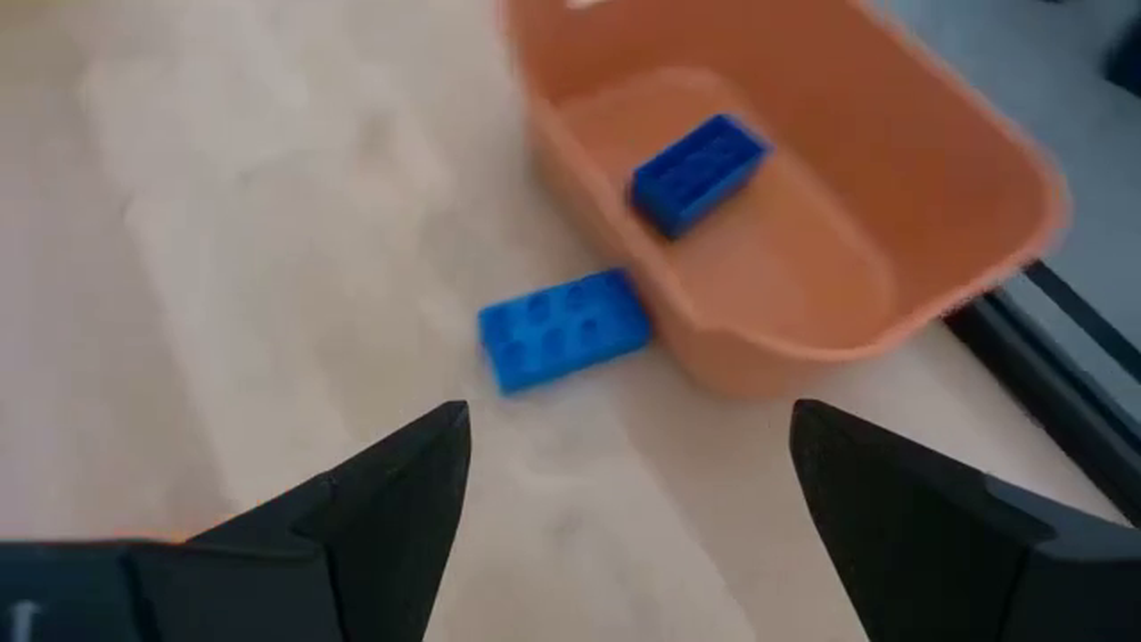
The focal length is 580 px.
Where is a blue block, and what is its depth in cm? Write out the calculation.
Location: (557, 330)
Endpoints: (489, 353), (638, 304)
Span in the image = √((638 - 489)² + (353 - 304)²) = 157 px
True span ≈ 6.2 cm
Distance = focal length · true span / span in the image = 580 · 6.2 / 157 = 22.9 cm
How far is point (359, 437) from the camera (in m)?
0.220
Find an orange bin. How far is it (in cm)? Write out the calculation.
Location: (901, 202)
Endpoints: (603, 247), (901, 33)
Span in the image = √((901 - 603)² + (247 - 33)²) = 367 px
True span ≈ 14.8 cm
Distance = focal length · true span / span in the image = 580 · 14.8 / 367 = 23.4 cm
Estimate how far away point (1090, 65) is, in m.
1.771
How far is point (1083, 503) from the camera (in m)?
0.230
